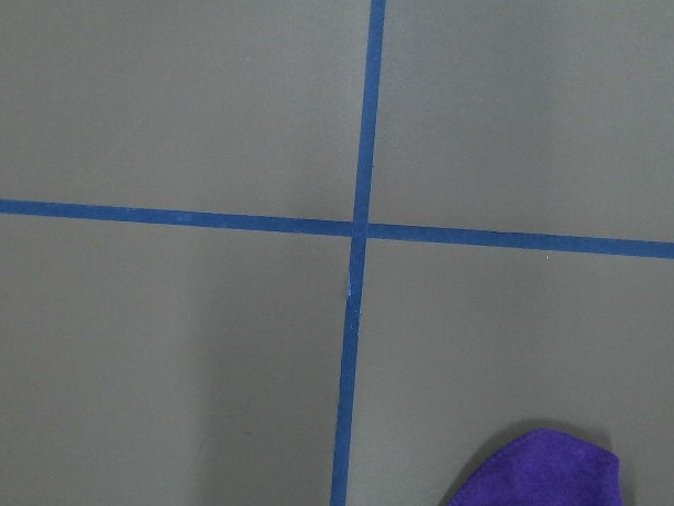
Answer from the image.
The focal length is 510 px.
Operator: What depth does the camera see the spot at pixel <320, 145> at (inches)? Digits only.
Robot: 13.7
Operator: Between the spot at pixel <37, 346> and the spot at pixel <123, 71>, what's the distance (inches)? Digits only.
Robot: 7.9
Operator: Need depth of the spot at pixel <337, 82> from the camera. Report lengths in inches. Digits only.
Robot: 13.8
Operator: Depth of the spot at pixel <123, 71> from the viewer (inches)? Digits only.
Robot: 14.4
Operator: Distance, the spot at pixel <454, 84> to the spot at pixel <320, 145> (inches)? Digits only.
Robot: 3.9
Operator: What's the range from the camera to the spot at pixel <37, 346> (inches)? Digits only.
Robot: 13.9
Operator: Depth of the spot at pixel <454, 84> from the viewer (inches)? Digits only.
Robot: 13.5
